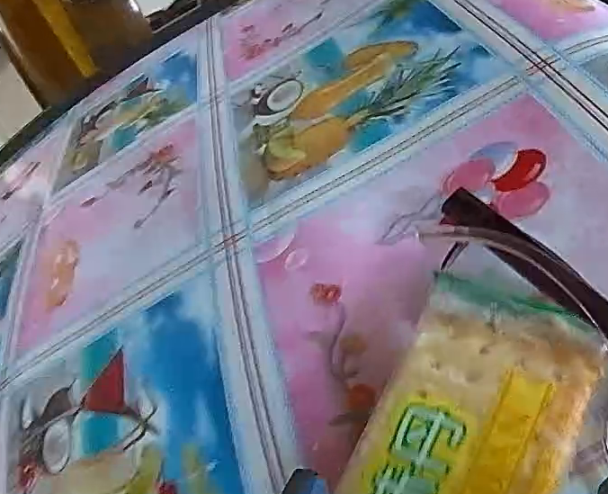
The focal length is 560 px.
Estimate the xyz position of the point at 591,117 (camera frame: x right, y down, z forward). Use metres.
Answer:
(0.101, -0.051, 0.180)

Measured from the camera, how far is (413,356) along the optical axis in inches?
5.21

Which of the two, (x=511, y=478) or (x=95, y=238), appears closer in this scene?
(x=511, y=478)

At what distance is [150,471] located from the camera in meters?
0.181

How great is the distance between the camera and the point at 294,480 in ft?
0.355

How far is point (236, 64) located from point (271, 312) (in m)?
0.229

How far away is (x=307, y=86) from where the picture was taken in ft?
0.975

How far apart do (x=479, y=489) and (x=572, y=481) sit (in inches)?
1.20

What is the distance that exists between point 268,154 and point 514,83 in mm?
120

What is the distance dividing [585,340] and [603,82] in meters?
0.127

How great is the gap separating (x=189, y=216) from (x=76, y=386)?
9.5 cm

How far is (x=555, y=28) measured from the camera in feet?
0.737

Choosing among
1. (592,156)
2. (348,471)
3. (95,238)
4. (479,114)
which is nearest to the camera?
(348,471)

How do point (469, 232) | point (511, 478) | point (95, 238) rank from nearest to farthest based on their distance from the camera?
point (511, 478)
point (469, 232)
point (95, 238)

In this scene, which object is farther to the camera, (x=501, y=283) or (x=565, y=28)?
(x=565, y=28)

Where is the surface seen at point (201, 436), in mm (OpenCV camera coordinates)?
(-37, 62, 179)

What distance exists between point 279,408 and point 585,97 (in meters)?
0.159

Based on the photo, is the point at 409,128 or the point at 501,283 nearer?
the point at 501,283

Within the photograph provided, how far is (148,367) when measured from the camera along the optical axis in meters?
0.213

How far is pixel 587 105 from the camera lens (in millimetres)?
184

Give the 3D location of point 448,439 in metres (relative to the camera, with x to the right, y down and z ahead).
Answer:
(0.031, 0.043, 0.115)

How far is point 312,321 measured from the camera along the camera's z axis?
18.8 centimetres

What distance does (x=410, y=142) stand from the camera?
223 mm
